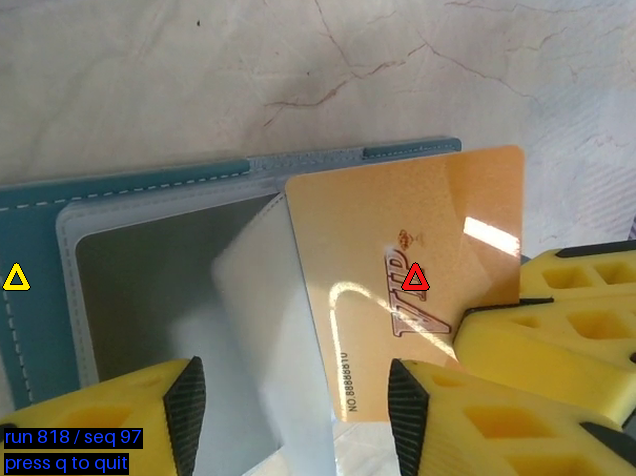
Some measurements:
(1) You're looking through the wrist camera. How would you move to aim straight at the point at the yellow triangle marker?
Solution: 55 millimetres to the left; 28 millimetres up
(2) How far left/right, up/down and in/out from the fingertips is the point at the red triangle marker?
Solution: 31 millimetres to the right; 14 millimetres up; 22 millimetres forward
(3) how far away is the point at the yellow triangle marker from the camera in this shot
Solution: around 80 millimetres
